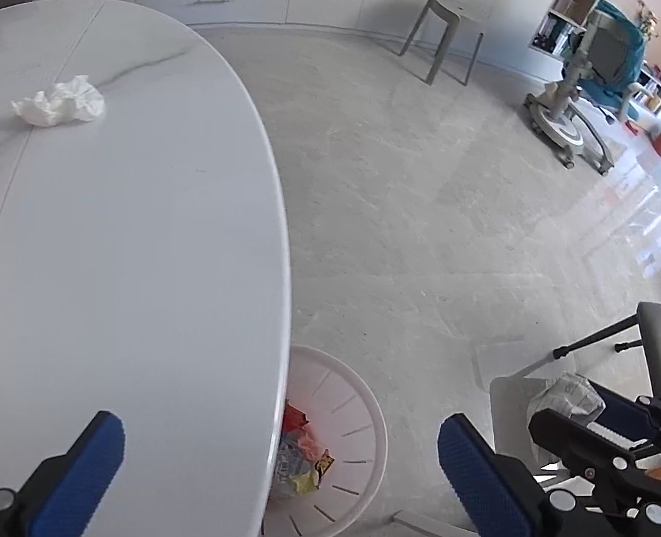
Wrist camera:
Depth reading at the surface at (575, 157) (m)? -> about 1.96 meters
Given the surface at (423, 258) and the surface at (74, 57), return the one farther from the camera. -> the surface at (423, 258)
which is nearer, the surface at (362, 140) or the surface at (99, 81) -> the surface at (99, 81)
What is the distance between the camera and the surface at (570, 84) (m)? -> about 1.61 meters
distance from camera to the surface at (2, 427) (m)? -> about 0.17 meters
